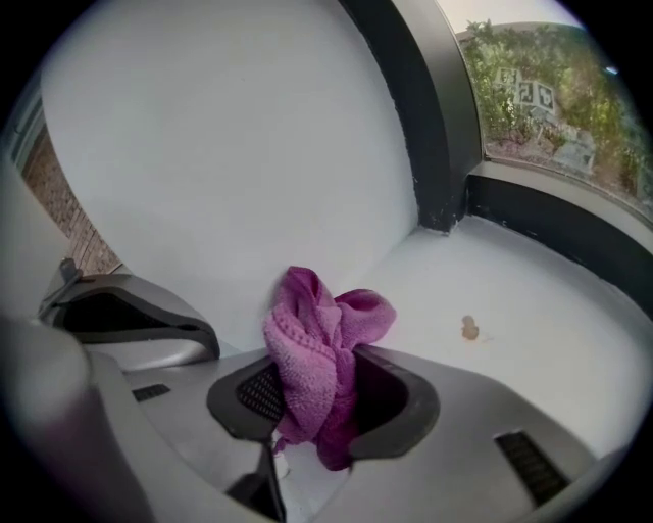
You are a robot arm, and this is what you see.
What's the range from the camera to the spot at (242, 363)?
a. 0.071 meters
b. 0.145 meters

a

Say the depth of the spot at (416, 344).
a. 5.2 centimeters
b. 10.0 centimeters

b

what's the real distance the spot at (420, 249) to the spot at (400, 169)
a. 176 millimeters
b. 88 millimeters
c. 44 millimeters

b

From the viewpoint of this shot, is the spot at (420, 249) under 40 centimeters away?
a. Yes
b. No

a

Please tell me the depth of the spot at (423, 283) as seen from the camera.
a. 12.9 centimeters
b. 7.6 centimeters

a

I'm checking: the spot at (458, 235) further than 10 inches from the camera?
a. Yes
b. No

b

